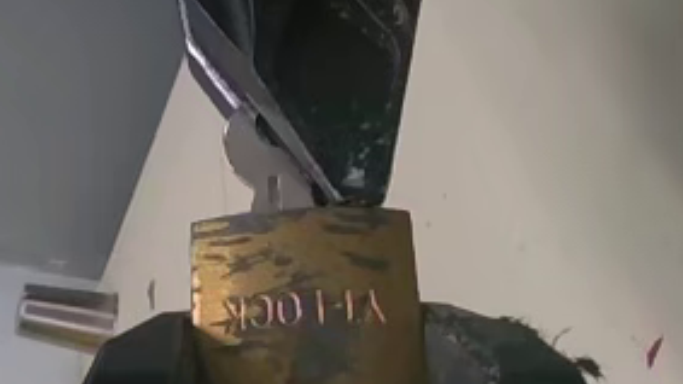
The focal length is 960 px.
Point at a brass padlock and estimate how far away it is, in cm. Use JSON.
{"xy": [302, 310], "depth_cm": 9.6}
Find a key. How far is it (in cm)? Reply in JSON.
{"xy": [266, 172], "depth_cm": 11.3}
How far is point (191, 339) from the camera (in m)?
0.096
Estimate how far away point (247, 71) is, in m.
0.105
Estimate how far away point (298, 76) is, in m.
0.104
